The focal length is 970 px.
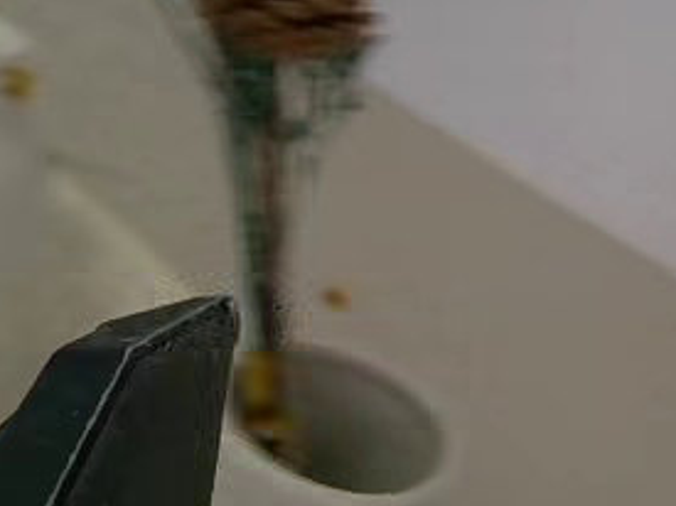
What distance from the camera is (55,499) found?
0.065 meters

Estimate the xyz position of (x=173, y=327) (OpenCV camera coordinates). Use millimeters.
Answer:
(-14, 7, 89)

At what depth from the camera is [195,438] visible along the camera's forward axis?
9.3 cm

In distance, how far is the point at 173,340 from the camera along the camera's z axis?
87mm

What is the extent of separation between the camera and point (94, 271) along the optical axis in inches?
19.03

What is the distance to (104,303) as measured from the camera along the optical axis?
0.459 meters

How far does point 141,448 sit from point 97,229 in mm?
457

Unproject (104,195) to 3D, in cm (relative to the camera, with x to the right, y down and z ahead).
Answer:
(-12.8, -3.2, 55.6)

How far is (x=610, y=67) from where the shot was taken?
724mm

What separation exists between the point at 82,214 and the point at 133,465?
47.0 cm

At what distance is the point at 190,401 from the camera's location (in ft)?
0.299

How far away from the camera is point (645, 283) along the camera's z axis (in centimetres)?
74.3

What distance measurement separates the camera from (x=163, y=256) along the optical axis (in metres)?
0.521

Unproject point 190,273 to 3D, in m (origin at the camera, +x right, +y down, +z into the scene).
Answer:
(-0.075, 0.010, 0.513)
